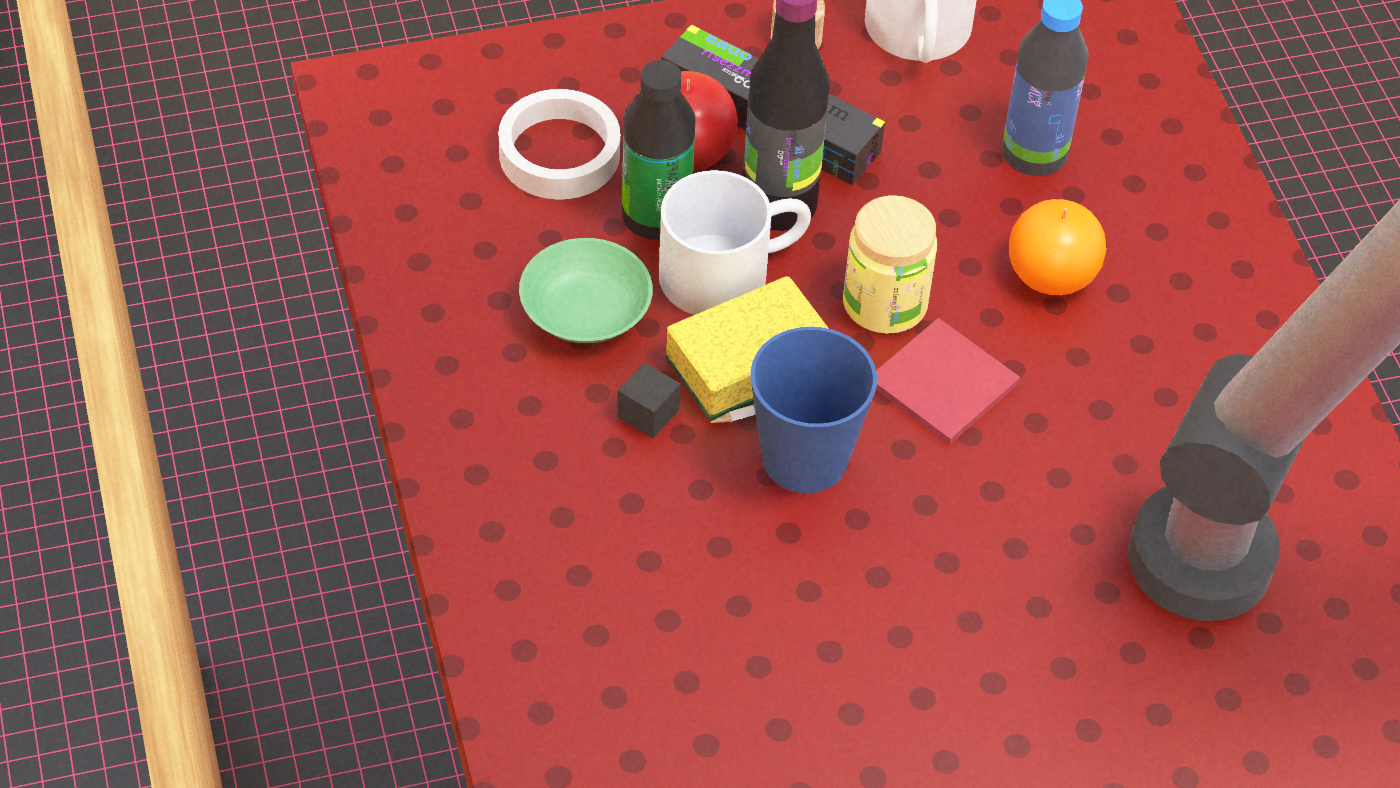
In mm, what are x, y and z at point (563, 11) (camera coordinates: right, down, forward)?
(-172, -481, 3536)

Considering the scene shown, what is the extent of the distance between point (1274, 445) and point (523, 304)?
0.582 m

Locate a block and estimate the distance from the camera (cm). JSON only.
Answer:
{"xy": [648, 400], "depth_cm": 204.9}

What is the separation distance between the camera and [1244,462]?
6.055 feet

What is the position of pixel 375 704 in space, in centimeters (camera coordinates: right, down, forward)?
(-33.7, 32.2, 291.9)

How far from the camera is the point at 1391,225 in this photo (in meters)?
1.670

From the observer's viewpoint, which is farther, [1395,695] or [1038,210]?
[1038,210]

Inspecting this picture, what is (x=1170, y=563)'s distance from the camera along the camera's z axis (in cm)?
197.6

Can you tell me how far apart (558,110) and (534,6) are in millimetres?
1318

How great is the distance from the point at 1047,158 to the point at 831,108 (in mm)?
175

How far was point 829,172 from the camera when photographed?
2231 millimetres

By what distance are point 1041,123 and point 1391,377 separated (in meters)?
1.178

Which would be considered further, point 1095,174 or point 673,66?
point 1095,174

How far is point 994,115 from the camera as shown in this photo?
2.278 m

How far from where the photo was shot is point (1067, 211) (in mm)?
2128

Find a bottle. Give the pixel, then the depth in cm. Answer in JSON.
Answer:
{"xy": [788, 112], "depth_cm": 208.8}

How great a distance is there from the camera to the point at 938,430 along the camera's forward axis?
2.075 meters

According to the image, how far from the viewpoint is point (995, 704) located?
194.2 centimetres

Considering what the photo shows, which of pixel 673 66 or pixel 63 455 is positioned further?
pixel 63 455
